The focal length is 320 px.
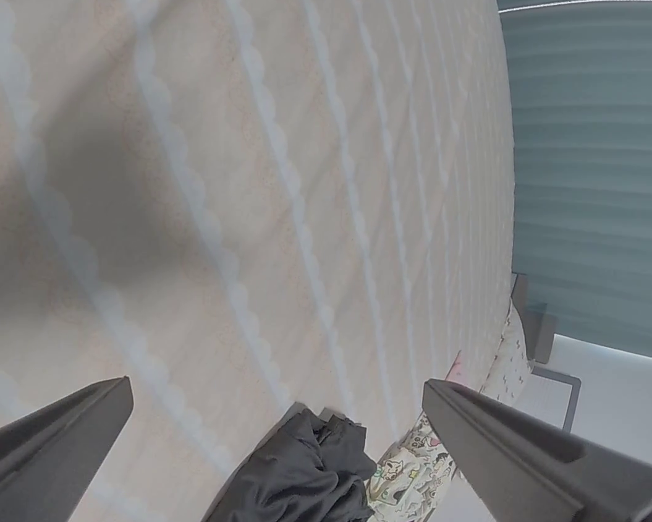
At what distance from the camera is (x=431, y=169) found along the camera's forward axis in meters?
0.439

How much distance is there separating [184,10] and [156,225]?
0.129 meters

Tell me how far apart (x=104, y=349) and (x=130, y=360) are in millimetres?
18

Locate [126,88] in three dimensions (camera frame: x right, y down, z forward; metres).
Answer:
(-0.101, -0.089, 0.130)

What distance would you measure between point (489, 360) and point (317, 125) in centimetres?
129.0

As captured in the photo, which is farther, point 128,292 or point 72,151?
point 128,292

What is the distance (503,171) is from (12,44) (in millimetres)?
1100

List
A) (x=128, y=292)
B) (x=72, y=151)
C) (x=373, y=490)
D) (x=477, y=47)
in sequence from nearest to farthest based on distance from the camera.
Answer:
(x=72, y=151) → (x=128, y=292) → (x=373, y=490) → (x=477, y=47)

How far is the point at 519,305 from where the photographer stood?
1.680 meters

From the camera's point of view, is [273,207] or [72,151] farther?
[273,207]

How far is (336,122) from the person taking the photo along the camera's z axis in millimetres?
264

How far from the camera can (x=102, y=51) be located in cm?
11.4

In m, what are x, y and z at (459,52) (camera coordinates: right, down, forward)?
(0.255, -0.367, 0.499)

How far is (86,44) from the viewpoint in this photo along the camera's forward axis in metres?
0.107

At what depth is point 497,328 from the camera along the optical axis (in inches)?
48.89

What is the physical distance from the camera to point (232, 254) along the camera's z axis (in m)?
0.209

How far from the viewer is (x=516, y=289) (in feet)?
5.553

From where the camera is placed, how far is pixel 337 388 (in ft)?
1.168

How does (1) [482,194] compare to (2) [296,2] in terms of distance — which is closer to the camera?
(2) [296,2]

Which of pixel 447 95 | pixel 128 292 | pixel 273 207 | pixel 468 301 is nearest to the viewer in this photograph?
pixel 128 292

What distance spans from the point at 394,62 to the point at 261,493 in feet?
1.495

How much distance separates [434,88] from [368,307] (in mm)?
322

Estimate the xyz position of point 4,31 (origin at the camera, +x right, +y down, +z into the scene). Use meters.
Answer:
(-0.139, -0.101, 0.075)
